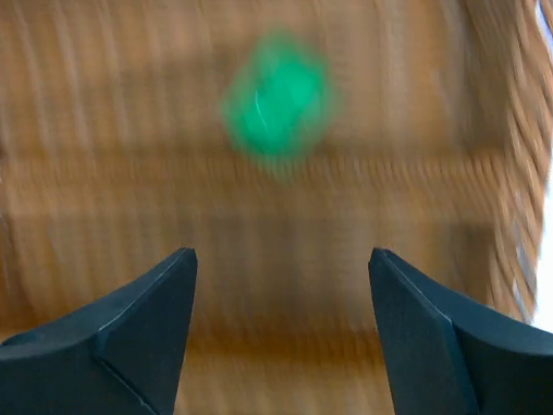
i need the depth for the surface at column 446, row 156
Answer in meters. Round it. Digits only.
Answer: 0.21
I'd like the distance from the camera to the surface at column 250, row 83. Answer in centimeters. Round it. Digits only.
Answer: 21
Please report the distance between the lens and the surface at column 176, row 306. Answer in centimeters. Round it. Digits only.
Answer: 12
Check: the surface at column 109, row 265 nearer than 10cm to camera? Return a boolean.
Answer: false
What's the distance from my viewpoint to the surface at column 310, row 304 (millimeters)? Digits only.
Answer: 239
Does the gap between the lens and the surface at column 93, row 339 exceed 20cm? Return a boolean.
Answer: false
